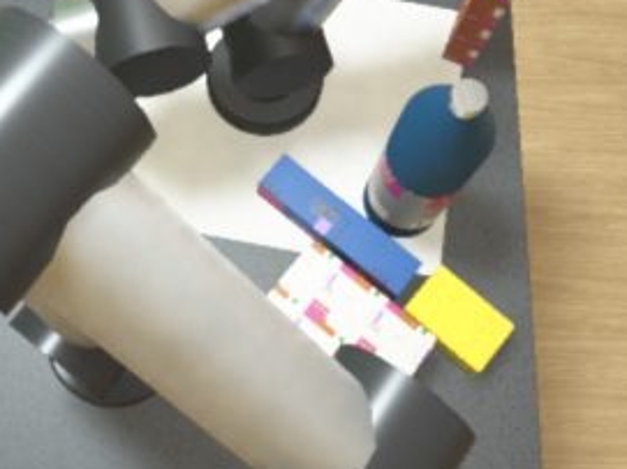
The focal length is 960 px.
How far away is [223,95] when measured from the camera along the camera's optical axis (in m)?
1.08

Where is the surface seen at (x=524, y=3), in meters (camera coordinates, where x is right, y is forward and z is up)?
(0.447, 2.028, 0.490)

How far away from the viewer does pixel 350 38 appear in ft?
3.77

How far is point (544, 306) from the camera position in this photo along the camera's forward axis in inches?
73.48

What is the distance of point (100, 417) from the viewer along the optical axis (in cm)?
101.3

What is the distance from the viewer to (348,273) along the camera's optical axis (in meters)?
1.01

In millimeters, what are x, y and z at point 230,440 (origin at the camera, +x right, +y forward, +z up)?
(-48, 567, -116)

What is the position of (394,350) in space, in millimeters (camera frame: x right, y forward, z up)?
(81, 1000, -115)

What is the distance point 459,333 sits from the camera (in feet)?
3.40

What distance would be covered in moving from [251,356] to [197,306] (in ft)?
0.15

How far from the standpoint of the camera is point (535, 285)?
1875 millimetres

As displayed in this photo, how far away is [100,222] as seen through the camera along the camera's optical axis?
0.47 metres

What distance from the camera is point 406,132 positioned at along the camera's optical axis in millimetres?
869
